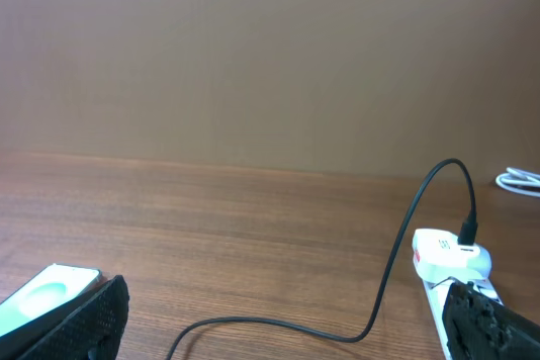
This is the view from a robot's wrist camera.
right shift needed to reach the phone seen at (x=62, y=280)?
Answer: No.
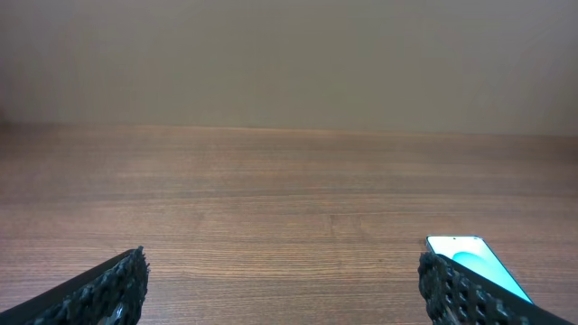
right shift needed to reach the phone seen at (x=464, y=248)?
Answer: Yes.
